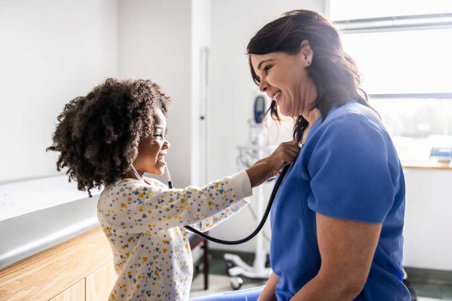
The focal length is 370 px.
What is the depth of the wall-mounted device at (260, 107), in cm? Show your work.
Edges: (259, 95), (259, 123)
Actual span ≈ 20.8 cm
Apparent span = 123 - 95 = 28 px
Depth = focal length · actual span / apparent span = 370 · 20.8 / 28 = 274.9 cm
